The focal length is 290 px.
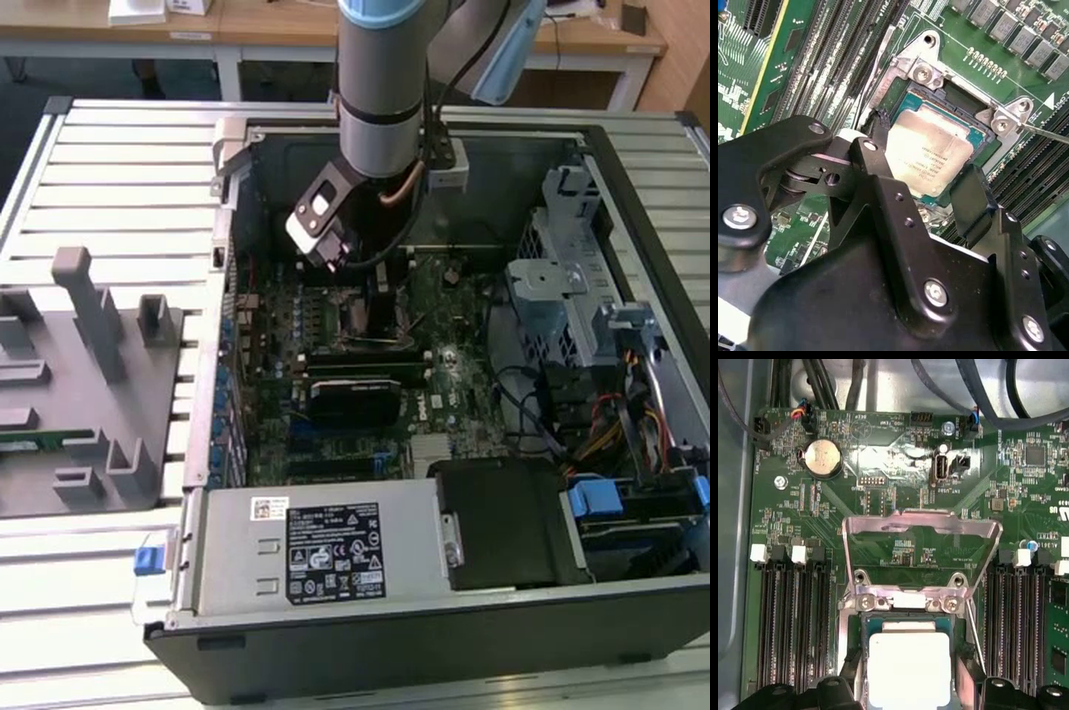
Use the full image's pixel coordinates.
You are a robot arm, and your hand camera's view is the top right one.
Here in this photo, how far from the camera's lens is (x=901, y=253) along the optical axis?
0.070 metres

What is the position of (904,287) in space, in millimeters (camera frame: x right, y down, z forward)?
(3, 25, 64)

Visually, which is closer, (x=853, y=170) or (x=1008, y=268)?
(x=1008, y=268)

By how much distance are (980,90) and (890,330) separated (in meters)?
0.115

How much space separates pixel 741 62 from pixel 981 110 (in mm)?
119

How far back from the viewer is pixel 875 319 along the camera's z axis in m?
0.061

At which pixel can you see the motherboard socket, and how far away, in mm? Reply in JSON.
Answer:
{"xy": [912, 90], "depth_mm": 137}

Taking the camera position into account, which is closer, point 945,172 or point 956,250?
point 956,250

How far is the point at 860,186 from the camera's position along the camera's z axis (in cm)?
9.8

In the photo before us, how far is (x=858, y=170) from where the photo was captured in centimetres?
10.4

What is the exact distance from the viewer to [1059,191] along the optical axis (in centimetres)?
16.2

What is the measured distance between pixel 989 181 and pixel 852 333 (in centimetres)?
12.8

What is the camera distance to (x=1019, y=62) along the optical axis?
130mm

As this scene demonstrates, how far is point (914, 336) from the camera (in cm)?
6.1

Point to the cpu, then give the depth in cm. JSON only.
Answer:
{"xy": [927, 153], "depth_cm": 15.0}

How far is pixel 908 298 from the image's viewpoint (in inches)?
2.44

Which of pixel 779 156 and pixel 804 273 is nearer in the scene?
pixel 804 273

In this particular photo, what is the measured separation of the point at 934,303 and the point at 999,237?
5.0cm

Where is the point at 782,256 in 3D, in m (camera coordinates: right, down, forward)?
(-0.081, 0.059, 0.214)
